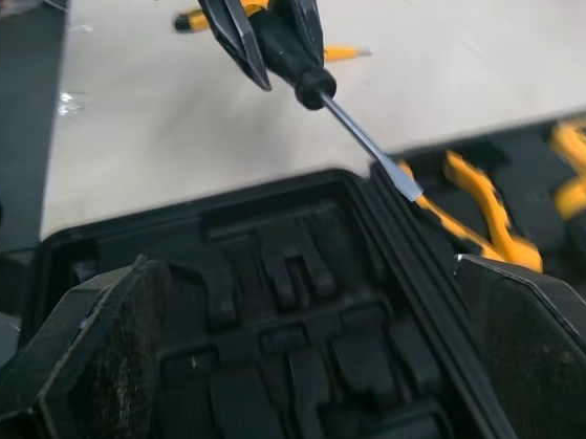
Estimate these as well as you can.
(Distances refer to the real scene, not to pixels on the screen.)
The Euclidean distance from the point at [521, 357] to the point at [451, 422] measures 10.2 cm.
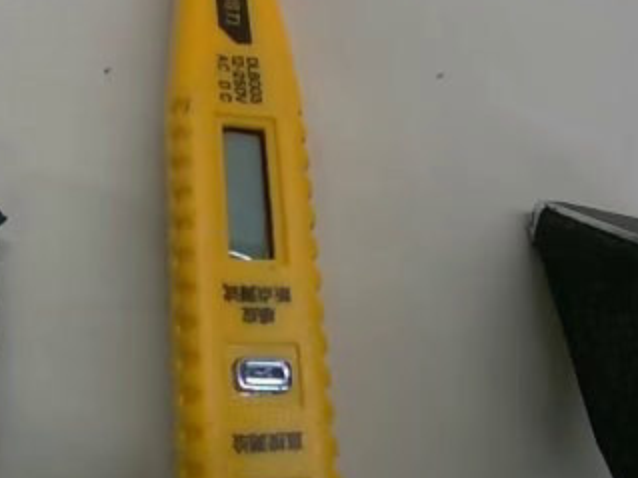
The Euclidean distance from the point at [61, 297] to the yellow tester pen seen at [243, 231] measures 2.5 cm.
